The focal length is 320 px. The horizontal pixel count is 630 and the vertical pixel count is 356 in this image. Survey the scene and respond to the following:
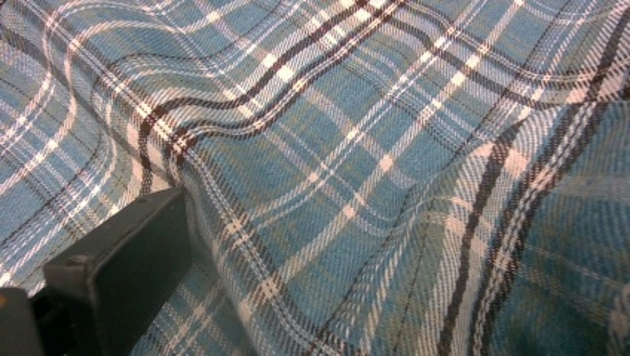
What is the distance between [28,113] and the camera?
0.395 ft

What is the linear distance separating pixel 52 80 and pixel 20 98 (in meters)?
0.01

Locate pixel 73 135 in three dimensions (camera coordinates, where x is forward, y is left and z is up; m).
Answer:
(0.118, 0.089, 0.015)

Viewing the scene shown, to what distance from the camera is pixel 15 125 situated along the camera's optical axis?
0.379 feet

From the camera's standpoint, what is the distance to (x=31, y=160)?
0.11m

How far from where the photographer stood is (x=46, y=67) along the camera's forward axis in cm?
12.7

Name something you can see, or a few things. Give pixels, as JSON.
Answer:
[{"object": "shirt", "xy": [462, 223]}]

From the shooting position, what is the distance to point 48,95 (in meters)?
0.12

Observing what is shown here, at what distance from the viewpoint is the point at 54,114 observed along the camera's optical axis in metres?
0.12

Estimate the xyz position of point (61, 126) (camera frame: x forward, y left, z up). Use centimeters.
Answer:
(12.0, 9.4, 1.9)

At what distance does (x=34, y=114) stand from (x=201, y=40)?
0.224ft

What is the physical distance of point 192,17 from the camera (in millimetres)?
138

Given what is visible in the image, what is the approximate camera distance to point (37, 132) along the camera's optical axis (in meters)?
0.12
